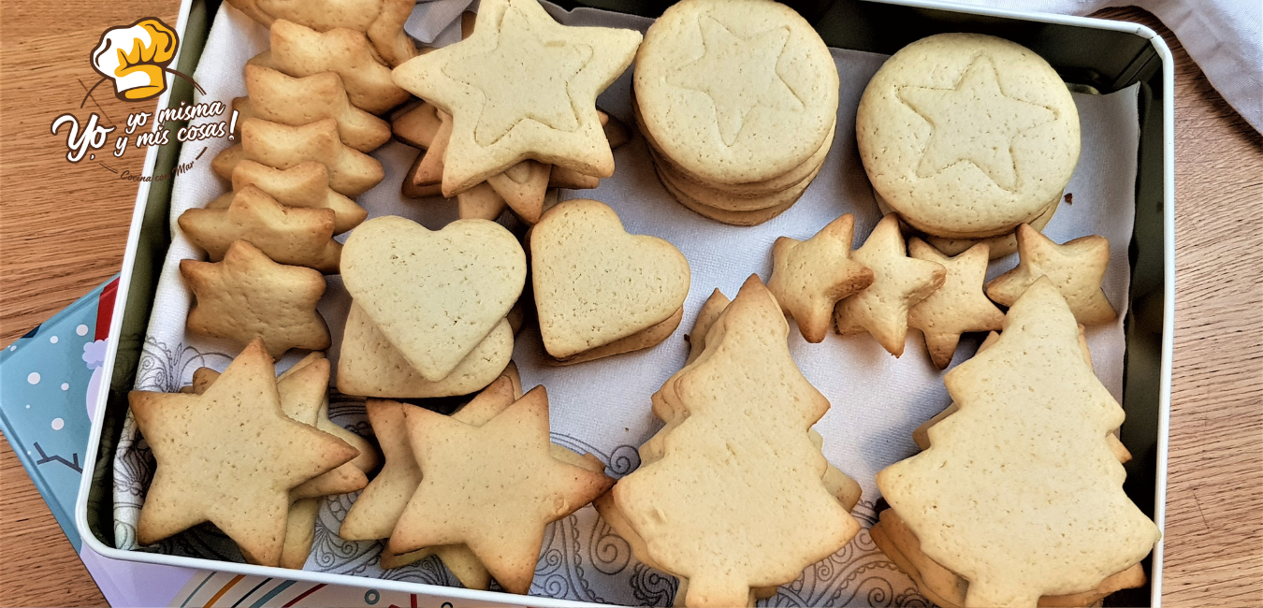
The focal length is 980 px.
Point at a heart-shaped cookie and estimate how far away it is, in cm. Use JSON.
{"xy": [433, 284], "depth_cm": 27.1}
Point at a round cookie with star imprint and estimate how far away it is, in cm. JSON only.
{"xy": [966, 136], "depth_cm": 29.5}
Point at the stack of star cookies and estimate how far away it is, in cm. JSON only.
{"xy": [472, 484], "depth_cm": 27.1}
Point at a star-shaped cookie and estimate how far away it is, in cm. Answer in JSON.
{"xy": [229, 459], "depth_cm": 26.7}
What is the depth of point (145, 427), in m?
0.268
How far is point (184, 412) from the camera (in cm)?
26.8
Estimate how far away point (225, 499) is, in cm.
26.7
